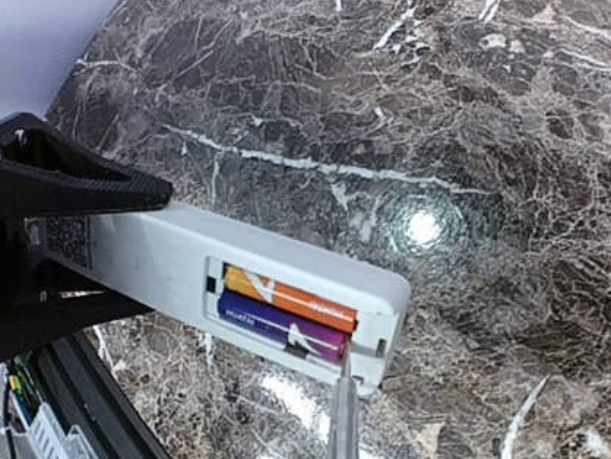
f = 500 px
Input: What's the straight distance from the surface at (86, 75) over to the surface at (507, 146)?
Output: That's roughly 19.0 inches.
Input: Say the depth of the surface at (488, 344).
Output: 8.7 inches.
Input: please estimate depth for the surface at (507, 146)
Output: Approximately 9.7 inches.
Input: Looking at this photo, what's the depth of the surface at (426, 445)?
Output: I'd say 8.7 inches.
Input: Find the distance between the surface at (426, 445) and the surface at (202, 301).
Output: Close to 5.4 inches.
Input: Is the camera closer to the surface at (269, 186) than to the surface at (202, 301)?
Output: nope
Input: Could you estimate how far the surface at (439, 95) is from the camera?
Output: About 11.0 inches.
